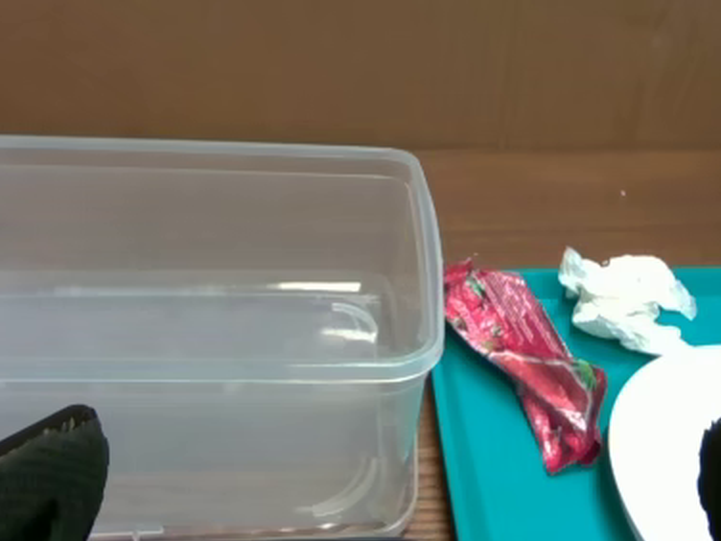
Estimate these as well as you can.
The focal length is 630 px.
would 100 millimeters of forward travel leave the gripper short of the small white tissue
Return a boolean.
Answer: True
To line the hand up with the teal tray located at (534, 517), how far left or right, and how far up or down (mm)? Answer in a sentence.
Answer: Centering the claw on the teal tray means moving it 57 millimeters right and 166 millimeters down.
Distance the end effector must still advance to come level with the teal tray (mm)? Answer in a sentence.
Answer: The remaining forward travel before the fingers are even with the teal tray is 118 millimeters.
